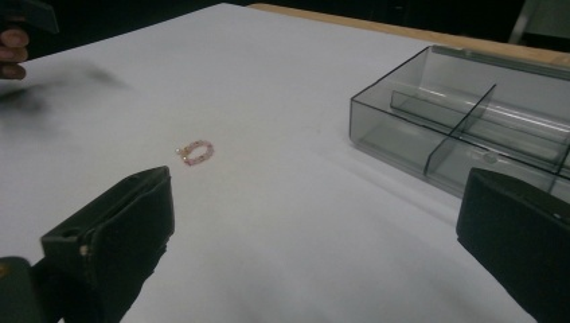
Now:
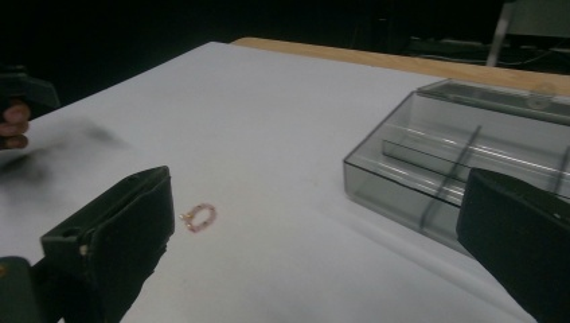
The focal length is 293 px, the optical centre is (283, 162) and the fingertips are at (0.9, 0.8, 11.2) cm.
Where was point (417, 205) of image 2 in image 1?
[422, 154]
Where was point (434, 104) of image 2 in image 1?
[449, 60]
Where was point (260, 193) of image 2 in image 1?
[260, 135]
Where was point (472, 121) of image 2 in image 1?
[487, 81]
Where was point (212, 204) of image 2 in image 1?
[210, 142]
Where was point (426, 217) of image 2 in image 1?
[430, 164]
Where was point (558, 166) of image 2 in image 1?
out of view
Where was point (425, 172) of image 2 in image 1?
[433, 126]
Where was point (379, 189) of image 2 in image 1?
[385, 137]
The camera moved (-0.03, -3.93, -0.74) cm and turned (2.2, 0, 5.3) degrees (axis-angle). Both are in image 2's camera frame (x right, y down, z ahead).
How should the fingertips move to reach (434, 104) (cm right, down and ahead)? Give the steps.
Match in image 1: (449, 60)
Lens distortion: small
Corrected for the turn = (449, 60) rotated by (-2.2, 0, -5.3) degrees = (437, 58)
Disparity in y = 58 - 104 = -46 px
Pixels from centre = 58 - 162 = -104 px
Depth = (focal length × move down - pixels from centre × move ahead) / disparity = (293 × (-3.93) - (-104) × (-0.74)) / (-46) = (-1151.49 - 76.96) / (-46) = -1228.45 / (-46) = 26.7 cm
Right of the camera = (x - centre x) × depth / focal length = (434 - 283) × 26.7 / 293 = 13.8 cm
Down from the camera = (y - centre y) × depth / focal length = (104 - 162) × 26.7 / 293 = -5.3 cm
From the fingertips = (right, down, depth) - fingertips = (13.8, -5.3, 26.7) - (0.9, 0.8, 11.2) = (12.9, -6.1, 15.5) cm
Between the fingers? no
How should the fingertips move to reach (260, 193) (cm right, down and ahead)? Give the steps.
Match in image 1: (260, 135)
Lens distortion: small
Corrected for the turn = (260, 135) rotated by (-2.2, 0, -5.3) degrees = (258, 149)
Disparity in y = 149 - 193 = -44 px
Pixels from centre = 149 - 162 = -13 px
Depth = (focal length × move down - pixels from centre × move ahead) / disparity = (293 × (-3.93) - (-13) × (-0.74)) / (-44) = (-1151.49 - 9.62) / (-44) = -1161.11 / (-44) = 26.4 cm
Right of the camera = (x - centre x) × depth / focal length = (260 - 283) × 26.4 / 293 = -2.1 cm
Down from the camera = (y - centre y) × depth / focal length = (193 - 162) × 26.4 / 293 = 2.8 cm
From the fingertips = (right, down, depth) - fingertips = (-2.1, 2.8, 26.4) - (0.9, 0.8, 11.2) = (-3.0, 2.0, 15.2) cm
Between the fingers? no
